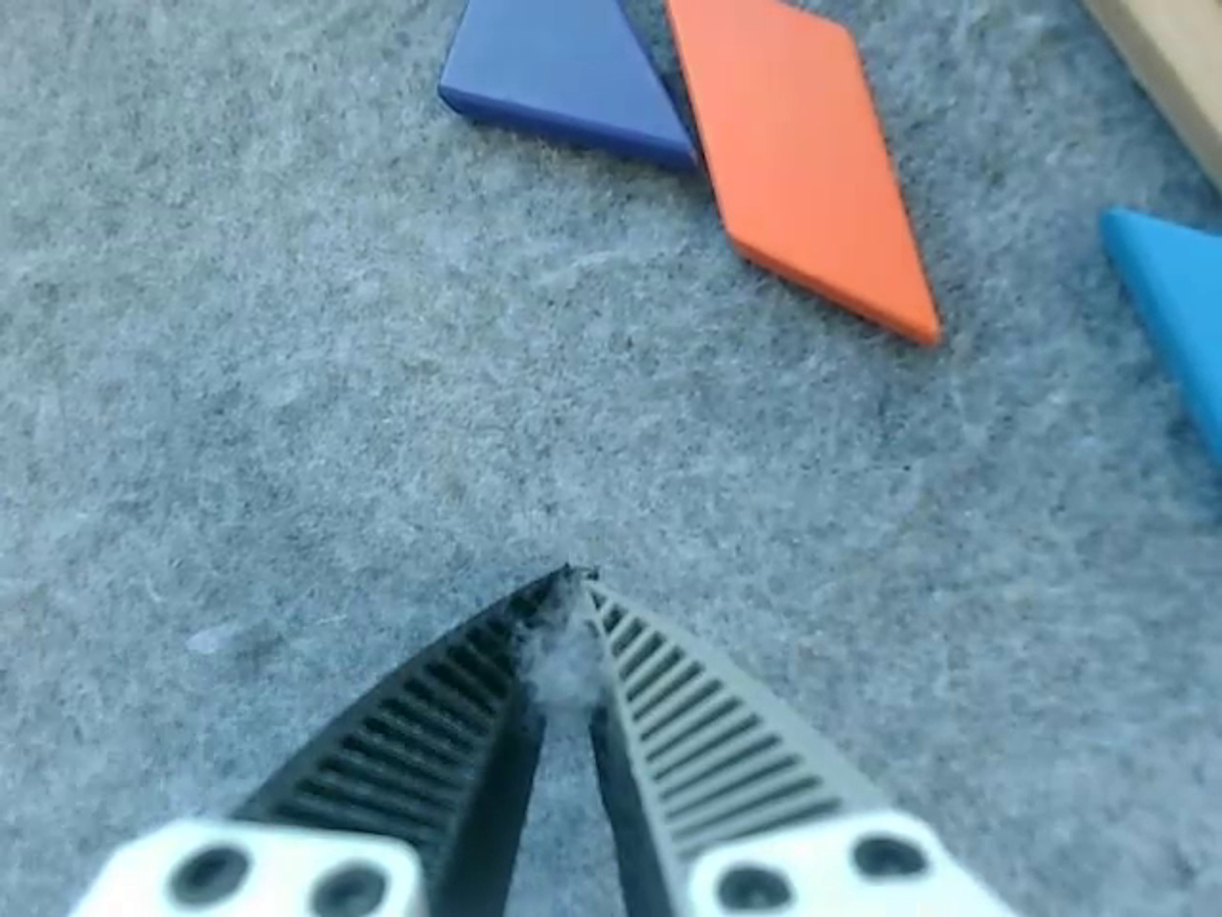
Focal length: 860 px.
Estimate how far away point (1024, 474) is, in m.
0.12
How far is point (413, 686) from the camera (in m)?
0.10
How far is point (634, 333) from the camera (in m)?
0.14
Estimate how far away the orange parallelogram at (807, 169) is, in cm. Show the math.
Physical size ≈ 2.5 cm
Endpoints: (716, 197), (884, 147)
Size in the image = √((884 − 716)² + (197 − 147)²) = 175 px
Distance from the camera = focal length × physical size ÷ size in the image = 860 × 2.5 ÷ 175 = 12.3 cm
